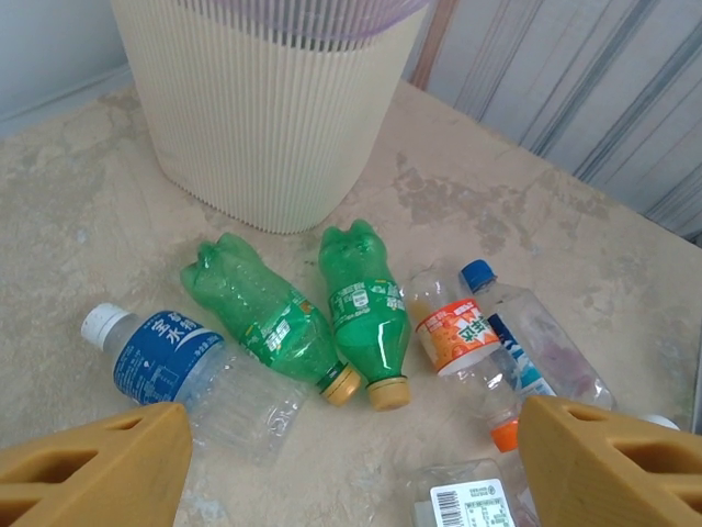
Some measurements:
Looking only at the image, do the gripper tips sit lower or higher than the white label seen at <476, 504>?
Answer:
In the image, the gripper tips appear higher than the white label seen at <476, 504>.
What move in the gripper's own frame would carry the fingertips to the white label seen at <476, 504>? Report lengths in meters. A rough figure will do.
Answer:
0.08 metres to the right, 0.19 metres down and 0.11 metres forward, relative to the hand.
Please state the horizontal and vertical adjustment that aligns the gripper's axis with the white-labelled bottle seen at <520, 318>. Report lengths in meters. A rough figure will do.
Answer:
In the tool frame, pointing the fingers straight at the white-labelled bottle seen at <520, 318> calls for a shift of 0.14 metres to the right and 0.13 metres down.
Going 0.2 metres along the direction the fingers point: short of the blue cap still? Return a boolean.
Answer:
True
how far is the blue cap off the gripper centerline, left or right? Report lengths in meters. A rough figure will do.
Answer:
Maybe 0.12 metres to the right.
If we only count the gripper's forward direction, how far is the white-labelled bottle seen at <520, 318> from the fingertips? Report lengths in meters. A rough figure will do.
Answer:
Close to 0.23 metres.
